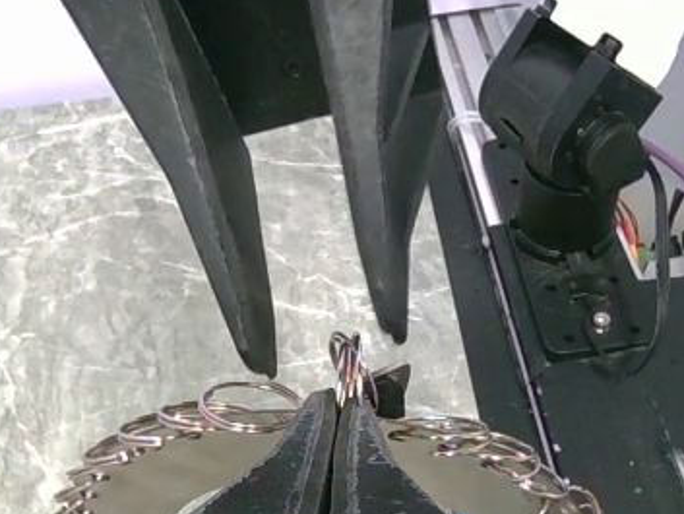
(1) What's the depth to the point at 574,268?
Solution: The camera is 48 centimetres from the point at 574,268.
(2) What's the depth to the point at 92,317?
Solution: The camera is 51 centimetres from the point at 92,317.
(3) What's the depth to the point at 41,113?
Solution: The camera is 67 centimetres from the point at 41,113.
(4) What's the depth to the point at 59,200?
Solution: The camera is 59 centimetres from the point at 59,200.
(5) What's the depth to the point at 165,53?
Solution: The camera is 15 centimetres from the point at 165,53.
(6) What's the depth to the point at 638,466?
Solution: The camera is 39 centimetres from the point at 638,466.
